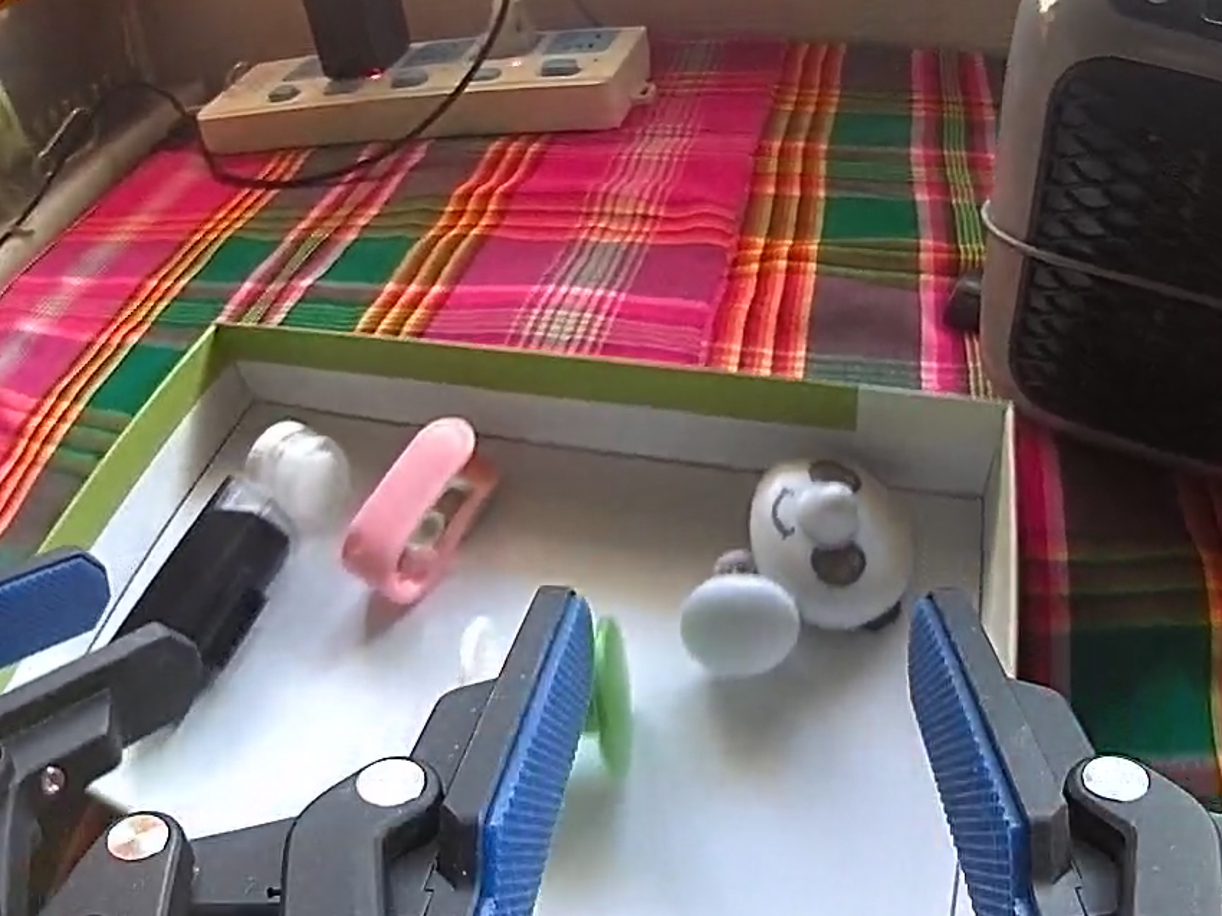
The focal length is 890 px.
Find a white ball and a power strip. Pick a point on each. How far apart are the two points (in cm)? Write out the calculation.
White ball: at (736, 620), depth ~ 18.2 cm
Power strip: at (585, 75), depth ~ 38.7 cm
Offset in the image plane ~ 20.5 cm
Depth offset = 38.7 - 18.2 = 20.5 cm
Distance = sqrt(offset in the image plane**2 + depth offset**2) = sqrt(20.5**2 + 20.5**2) = 29.0 cm
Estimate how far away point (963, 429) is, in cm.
21.0
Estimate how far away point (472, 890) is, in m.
0.07
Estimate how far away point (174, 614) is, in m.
0.18
